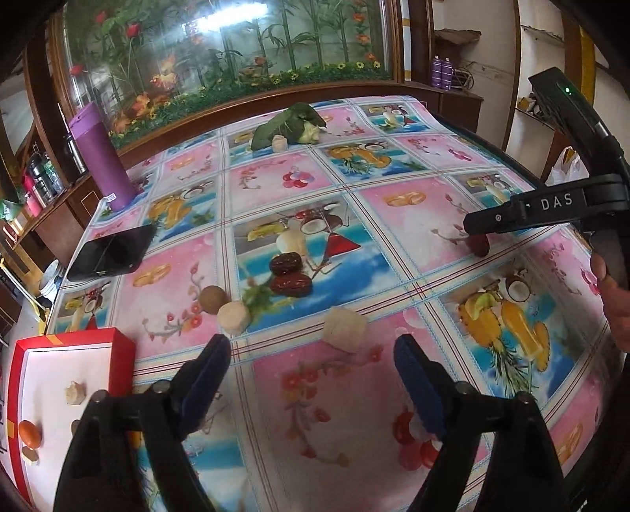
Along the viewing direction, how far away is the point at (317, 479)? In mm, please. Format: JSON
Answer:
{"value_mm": 101}
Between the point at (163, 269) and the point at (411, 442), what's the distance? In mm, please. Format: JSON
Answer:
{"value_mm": 265}
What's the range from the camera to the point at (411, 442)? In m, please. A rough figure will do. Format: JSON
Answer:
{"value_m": 0.11}
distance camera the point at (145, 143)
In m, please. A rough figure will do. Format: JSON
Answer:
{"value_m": 0.88}
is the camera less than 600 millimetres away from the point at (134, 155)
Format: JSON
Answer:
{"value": false}
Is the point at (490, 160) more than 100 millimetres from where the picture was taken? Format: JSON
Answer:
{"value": true}
